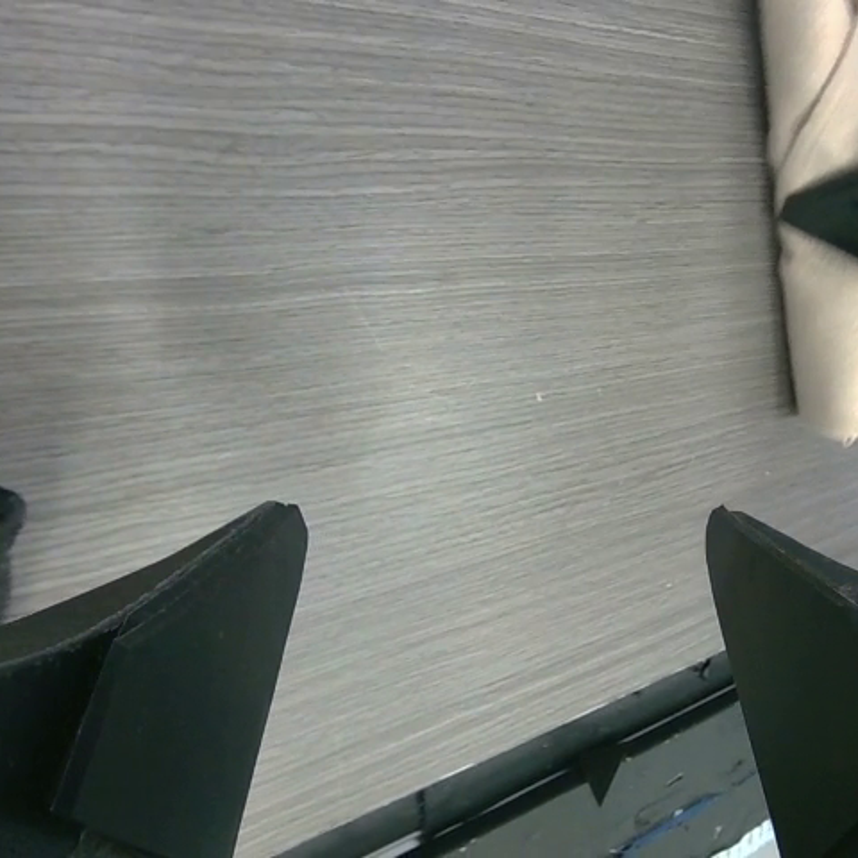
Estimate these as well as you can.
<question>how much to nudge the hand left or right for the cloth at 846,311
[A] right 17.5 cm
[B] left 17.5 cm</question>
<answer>A</answer>
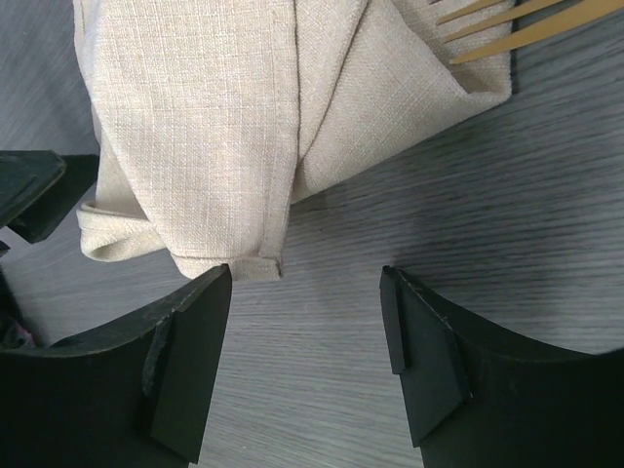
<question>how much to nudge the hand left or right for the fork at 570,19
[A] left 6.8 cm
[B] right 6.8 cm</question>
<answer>B</answer>
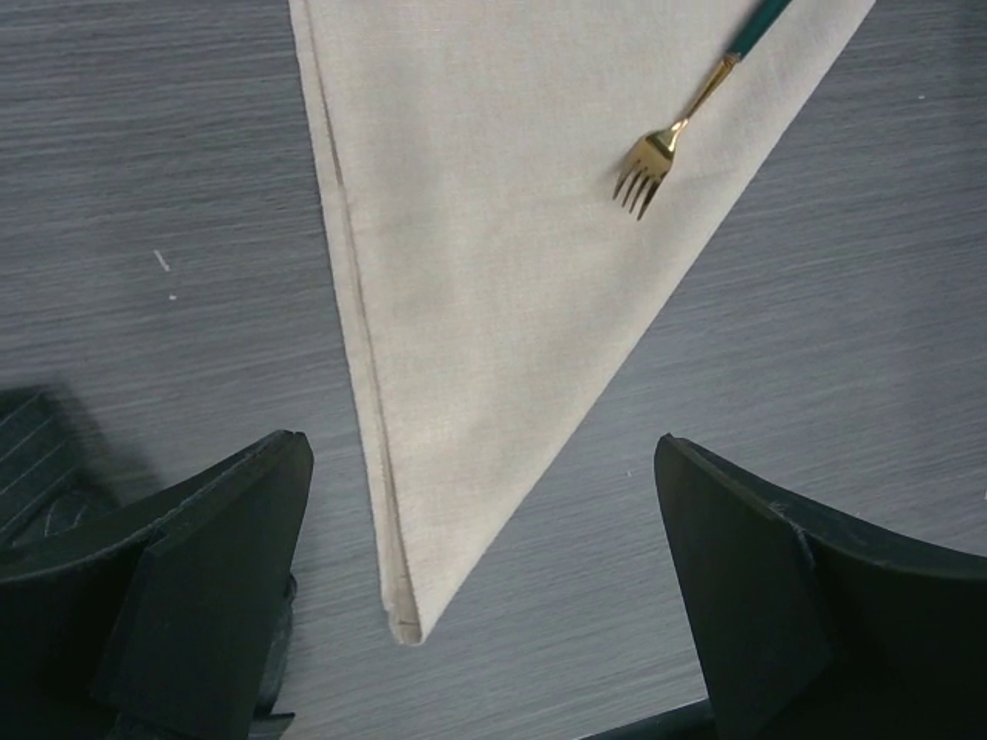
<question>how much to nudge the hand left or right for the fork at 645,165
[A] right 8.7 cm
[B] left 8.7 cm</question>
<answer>A</answer>
